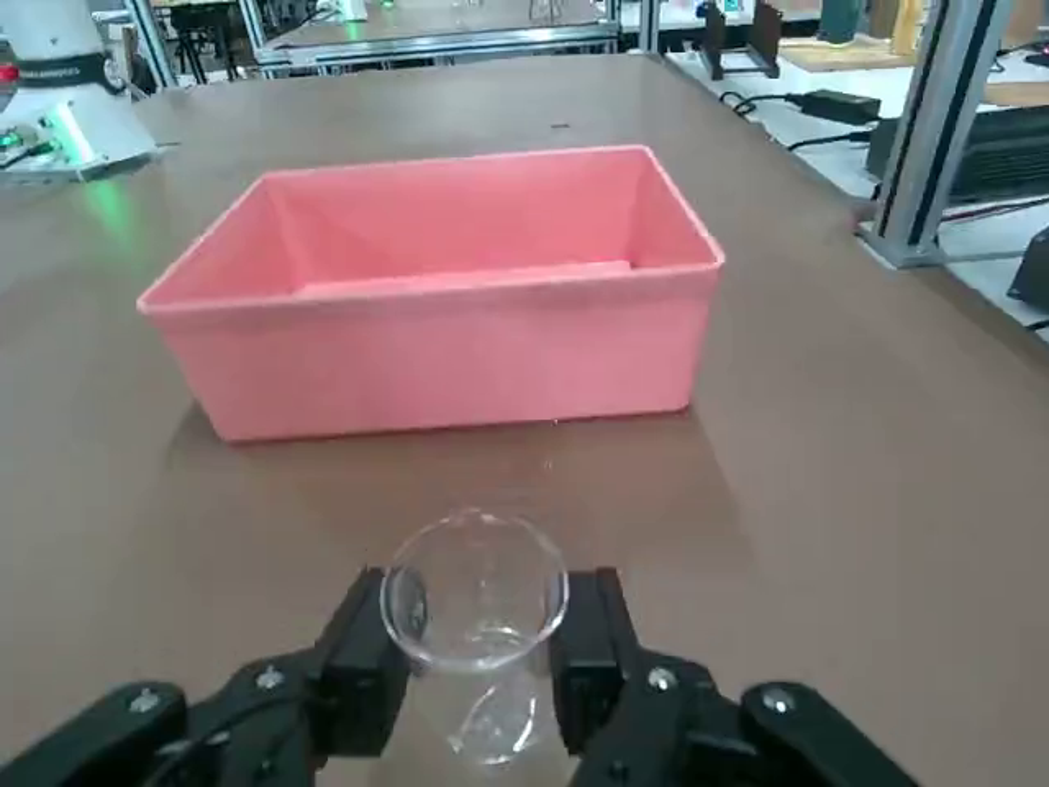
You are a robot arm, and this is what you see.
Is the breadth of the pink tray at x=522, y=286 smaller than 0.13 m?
no
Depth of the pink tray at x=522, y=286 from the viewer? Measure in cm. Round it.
about 33 cm
